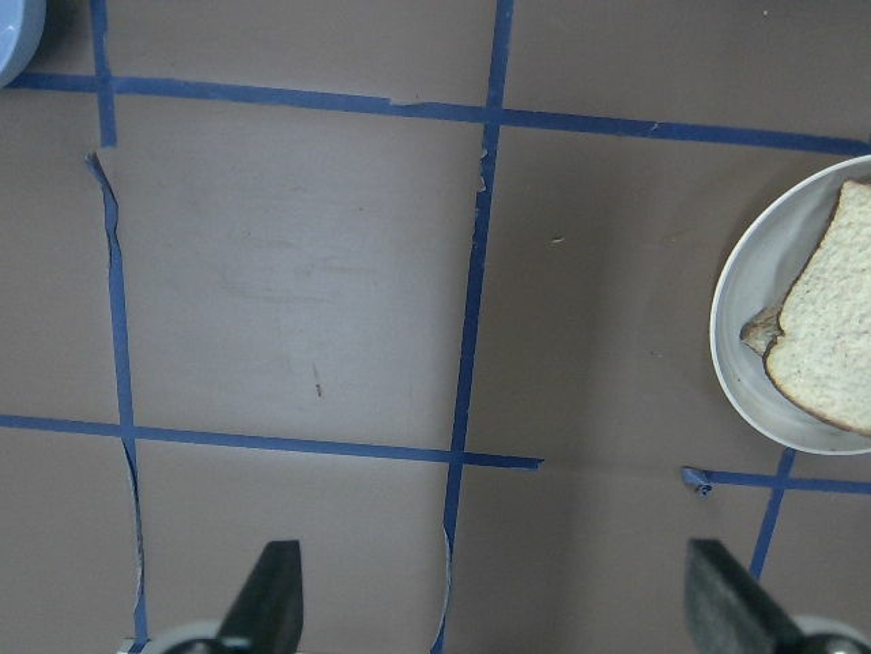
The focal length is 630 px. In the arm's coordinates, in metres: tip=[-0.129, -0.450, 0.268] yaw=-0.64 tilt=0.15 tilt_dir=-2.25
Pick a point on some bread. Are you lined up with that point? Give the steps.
Bread: pixel (811, 339)
Spot straight below the gripper: (461, 308)
Offset right in the picture ≈ 0.219 m
Offset up in the picture ≈ -0.018 m
Picture right, in the arm's axes = (cos(yaw), sin(yaw)) = (cos(-0.64), sin(-0.64)) = (0.802, -0.597)
Picture up, in the arm's axes = (-sin(yaw), cos(yaw)) = (0.597, 0.802)
Move = offset right · picture right + offset up · picture up = 0.219 · (0.802, -0.597) + (-0.018) · (0.597, 0.802) = (0.165, -0.145) m
Target = tip + move = (-0.129, -0.450) + (0.165, -0.145) = (0.036, -0.595) m
Length of the move = √(0.165² + (-0.145)²) = 0.220 m
Lined up (within 0.02 m)? 0.220 ≥ 0.02, so no
